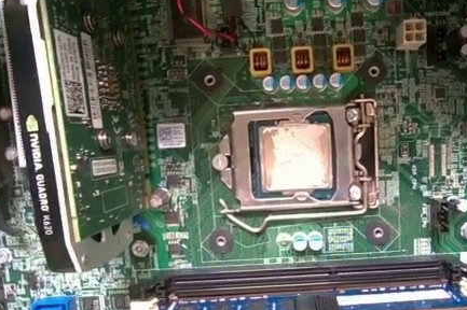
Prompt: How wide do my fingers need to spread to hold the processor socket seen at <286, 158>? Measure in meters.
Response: roughly 0.051 m

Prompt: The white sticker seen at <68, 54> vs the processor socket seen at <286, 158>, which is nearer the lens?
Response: I'd say the white sticker.

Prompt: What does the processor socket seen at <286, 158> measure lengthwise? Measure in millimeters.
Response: around 73 mm

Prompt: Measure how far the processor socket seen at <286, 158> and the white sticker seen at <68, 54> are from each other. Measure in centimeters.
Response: Somewhere around 9.7 cm.

